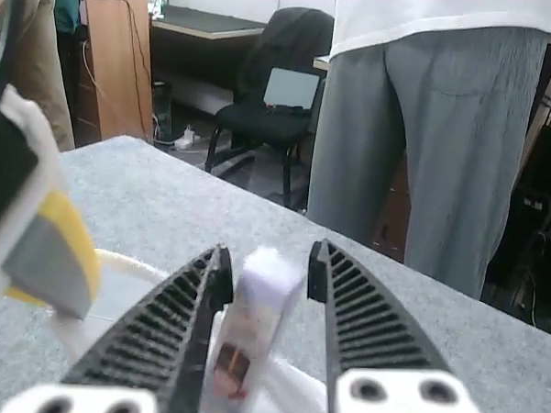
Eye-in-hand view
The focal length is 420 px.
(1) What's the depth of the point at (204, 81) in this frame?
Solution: Approx. 84.8in
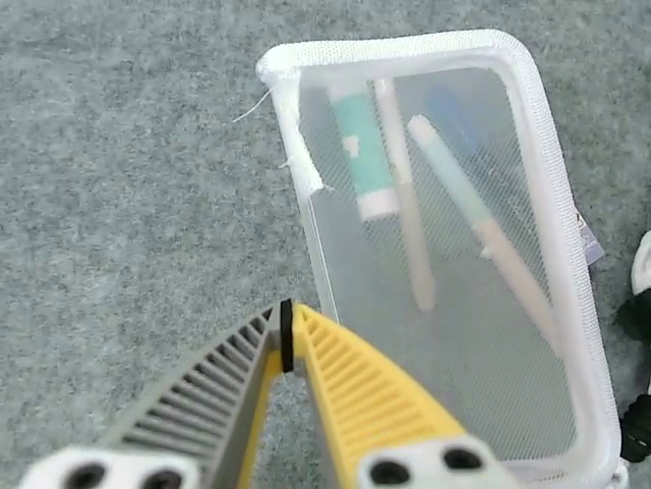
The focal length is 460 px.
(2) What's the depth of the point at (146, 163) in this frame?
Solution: Approx. 9.0in
